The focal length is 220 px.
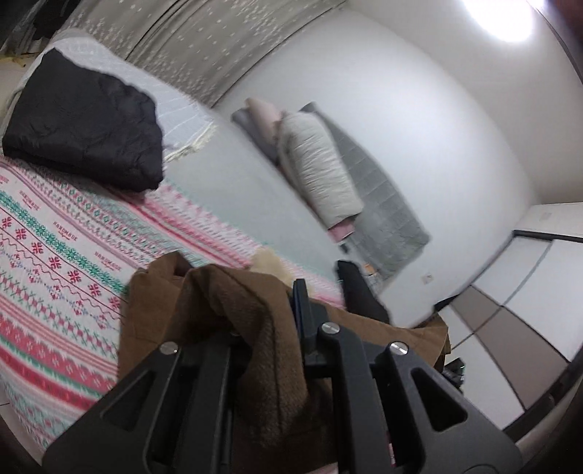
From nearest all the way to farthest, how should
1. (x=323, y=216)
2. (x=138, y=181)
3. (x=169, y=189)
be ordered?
(x=138, y=181) → (x=169, y=189) → (x=323, y=216)

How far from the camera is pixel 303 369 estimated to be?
67 millimetres

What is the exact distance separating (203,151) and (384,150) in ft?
5.25

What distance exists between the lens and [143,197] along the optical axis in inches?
12.60

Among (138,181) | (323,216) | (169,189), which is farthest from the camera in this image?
(323,216)

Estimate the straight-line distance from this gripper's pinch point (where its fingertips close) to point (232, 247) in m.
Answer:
0.34

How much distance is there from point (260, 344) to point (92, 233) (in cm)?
25.7

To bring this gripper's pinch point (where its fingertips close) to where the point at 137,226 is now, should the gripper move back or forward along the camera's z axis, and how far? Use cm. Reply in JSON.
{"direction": "forward", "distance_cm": 14.3}

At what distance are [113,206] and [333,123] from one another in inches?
76.86

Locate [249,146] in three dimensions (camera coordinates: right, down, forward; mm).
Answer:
(-215, -534, 1293)

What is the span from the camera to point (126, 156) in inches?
9.47

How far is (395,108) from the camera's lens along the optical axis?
1627mm

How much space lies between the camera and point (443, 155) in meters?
1.53

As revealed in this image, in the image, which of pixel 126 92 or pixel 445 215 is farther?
pixel 445 215

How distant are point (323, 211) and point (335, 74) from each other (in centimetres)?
148.0

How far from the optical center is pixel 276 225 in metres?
0.76

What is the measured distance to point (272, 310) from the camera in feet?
0.26

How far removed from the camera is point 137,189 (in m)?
0.28

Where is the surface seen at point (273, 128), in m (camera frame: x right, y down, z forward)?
(-0.077, -0.711, 1.404)

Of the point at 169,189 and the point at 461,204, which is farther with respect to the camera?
the point at 461,204

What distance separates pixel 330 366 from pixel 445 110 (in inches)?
93.30

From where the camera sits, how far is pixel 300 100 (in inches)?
74.53

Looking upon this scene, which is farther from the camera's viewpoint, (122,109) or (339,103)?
(339,103)

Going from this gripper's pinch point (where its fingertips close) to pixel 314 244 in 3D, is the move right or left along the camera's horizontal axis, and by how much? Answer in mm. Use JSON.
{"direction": "right", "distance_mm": 131}

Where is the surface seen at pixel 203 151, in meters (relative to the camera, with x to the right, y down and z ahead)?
(-0.269, -0.273, 0.675)

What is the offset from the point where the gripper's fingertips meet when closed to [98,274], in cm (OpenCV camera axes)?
(-20.0, 0.9, 4.5)

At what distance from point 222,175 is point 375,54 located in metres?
2.19
